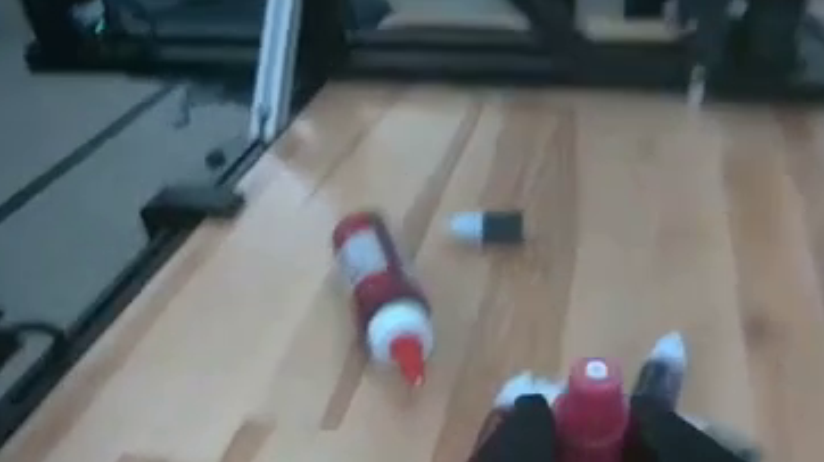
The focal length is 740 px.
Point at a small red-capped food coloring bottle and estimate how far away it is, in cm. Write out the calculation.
Position in the image: (390, 303)
Edge pixels: (353, 310), (419, 287)
Span in the image = sqrt((419 - 353)**2 + (310 - 287)**2) = 70 px
Actual span ~ 3.3 cm
Distance from the camera = focal length * actual span / span in the image = 740 * 3.3 / 70 = 34.9 cm
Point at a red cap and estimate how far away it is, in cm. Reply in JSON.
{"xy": [592, 415], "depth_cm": 10.0}
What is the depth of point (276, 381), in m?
0.343
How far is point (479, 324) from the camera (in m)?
0.371
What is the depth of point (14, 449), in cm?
31.2
